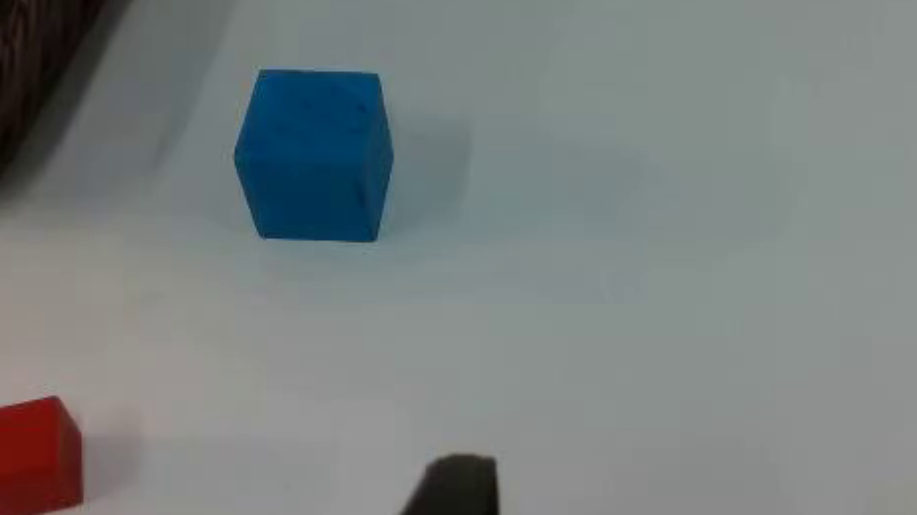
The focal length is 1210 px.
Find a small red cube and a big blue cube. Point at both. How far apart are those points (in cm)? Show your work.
Small red cube: at (26, 456), depth ≈ 40.5 cm
Big blue cube: at (317, 158), depth ≈ 46.3 cm
Difference across the image ≈ 13.2 cm
Depth difference = 46.3 − 40.5 = 5.8 cm
Straight-line distance = √(difference across the image² + depth difference²) = √(13.2² + 5.8²) = 14.4 cm
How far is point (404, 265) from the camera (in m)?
0.491
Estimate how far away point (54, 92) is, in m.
0.557
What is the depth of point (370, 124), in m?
0.477
